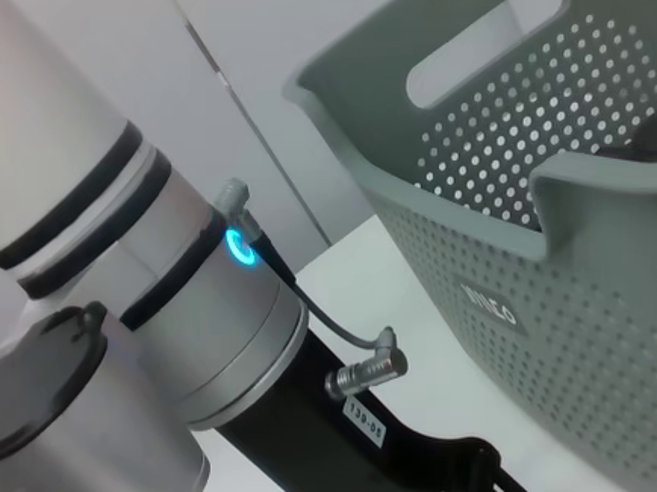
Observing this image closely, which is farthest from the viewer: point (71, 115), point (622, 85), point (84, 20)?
point (84, 20)

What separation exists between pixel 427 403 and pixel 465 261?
17.9cm

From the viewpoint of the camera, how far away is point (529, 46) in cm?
55.6

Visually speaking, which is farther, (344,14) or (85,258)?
(344,14)

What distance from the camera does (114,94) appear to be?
79.8cm

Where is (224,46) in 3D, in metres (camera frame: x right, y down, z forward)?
(-0.089, -0.172, 0.804)

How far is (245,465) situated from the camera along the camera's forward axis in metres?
0.58

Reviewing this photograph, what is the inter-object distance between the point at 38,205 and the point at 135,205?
0.99 inches

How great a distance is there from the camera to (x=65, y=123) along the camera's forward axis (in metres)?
0.25

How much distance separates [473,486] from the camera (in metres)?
0.31

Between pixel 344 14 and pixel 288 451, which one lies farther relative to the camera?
pixel 344 14

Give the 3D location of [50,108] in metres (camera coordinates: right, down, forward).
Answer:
(-0.072, -0.036, 0.246)

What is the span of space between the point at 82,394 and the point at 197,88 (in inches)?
24.71

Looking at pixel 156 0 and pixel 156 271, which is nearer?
pixel 156 271

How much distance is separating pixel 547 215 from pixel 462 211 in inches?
3.05

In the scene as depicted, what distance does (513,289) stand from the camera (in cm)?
33.4

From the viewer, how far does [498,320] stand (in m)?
0.38

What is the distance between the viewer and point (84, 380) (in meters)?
0.21

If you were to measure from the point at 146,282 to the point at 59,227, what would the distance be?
2.8cm

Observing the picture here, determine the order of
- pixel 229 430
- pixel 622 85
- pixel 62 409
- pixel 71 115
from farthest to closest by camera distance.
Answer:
pixel 622 85
pixel 229 430
pixel 71 115
pixel 62 409

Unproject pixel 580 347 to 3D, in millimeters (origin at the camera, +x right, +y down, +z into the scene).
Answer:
(88, 35, 316)

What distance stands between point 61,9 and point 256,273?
22.00 inches

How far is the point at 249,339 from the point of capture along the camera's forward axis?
27.5 centimetres
